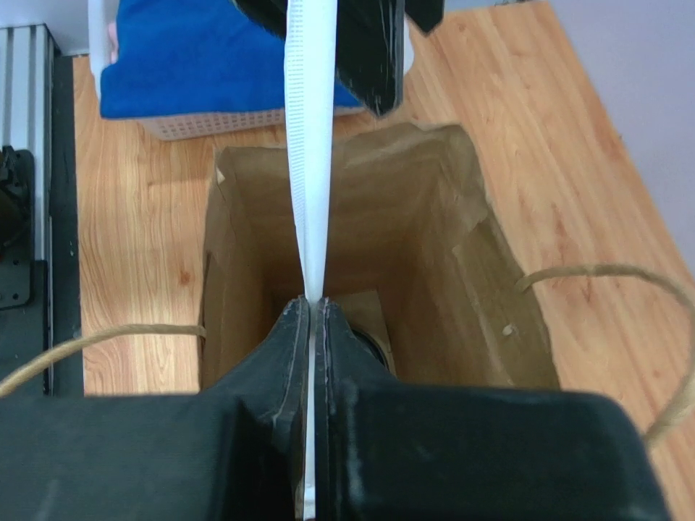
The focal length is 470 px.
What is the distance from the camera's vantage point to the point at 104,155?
0.559m

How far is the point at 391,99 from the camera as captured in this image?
18.3 cm

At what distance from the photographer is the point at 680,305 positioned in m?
0.573

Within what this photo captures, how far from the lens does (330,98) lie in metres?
0.115

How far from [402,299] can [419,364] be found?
6.2 centimetres

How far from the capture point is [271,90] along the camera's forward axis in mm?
480

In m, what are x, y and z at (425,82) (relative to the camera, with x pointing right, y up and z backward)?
(0.106, 0.247, -0.655)

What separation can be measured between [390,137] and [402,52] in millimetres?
87

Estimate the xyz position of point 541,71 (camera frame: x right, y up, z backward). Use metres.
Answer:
(0.275, 0.268, -0.682)

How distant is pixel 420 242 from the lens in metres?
0.350

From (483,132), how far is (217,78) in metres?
0.354

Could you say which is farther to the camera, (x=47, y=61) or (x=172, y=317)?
(x=47, y=61)

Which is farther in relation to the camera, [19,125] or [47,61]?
[47,61]

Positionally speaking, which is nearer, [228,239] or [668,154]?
[228,239]

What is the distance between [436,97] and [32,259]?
54.3 centimetres

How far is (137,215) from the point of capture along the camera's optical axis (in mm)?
535

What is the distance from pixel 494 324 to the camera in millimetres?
253
